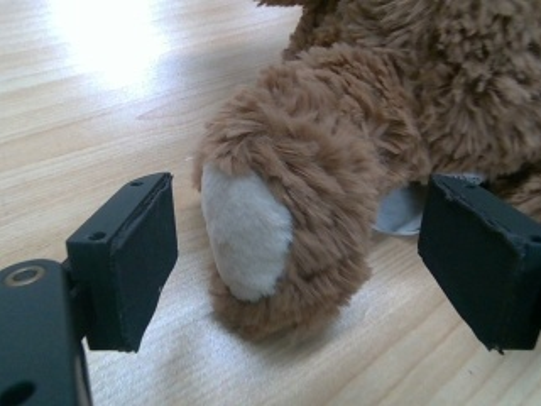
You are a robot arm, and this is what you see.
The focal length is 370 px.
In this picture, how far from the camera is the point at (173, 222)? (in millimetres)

about 105 millimetres

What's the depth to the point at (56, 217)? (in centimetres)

about 15.8 centimetres

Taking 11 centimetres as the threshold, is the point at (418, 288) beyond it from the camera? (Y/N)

Y

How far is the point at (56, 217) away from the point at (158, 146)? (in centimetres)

about 5.7 centimetres

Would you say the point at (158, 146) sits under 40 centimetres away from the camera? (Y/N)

Y

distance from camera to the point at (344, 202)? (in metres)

about 0.114 metres

